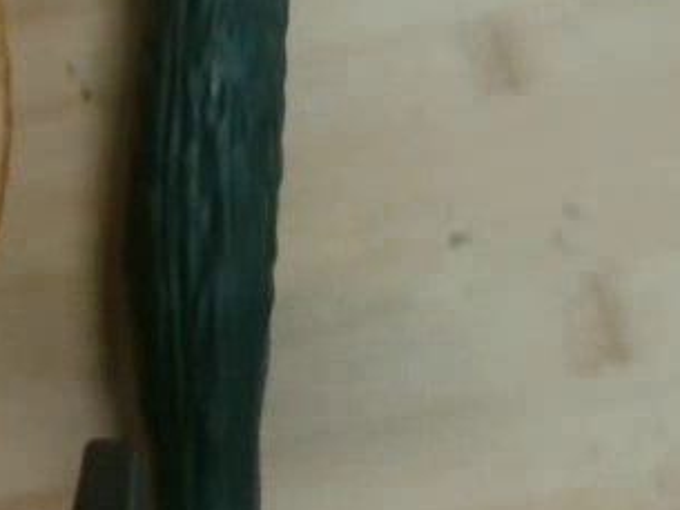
Q: Could you check if point <32, 350> is closer to the camera than 58 centimeters?
[A] No
[B] Yes
A: [B]
Q: Could you check if the cucumber @ <215, 150> is closer to the camera than 54 centimeters?
[A] Yes
[B] No
A: [A]
Q: Could you check if point <571, 159> is closer to the camera than 15 centimeters?
[A] Yes
[B] No
A: [B]
Q: Could you check if point <215, 315> is closer to the camera than 10 centimeters?
[A] No
[B] Yes
A: [A]
Q: Could you check if point <476, 212> is closer to the camera than 15 centimeters?
[A] Yes
[B] No
A: [B]
Q: Could you check if point <518, 145> is closer to the camera than 20 centimeters?
[A] No
[B] Yes
A: [A]
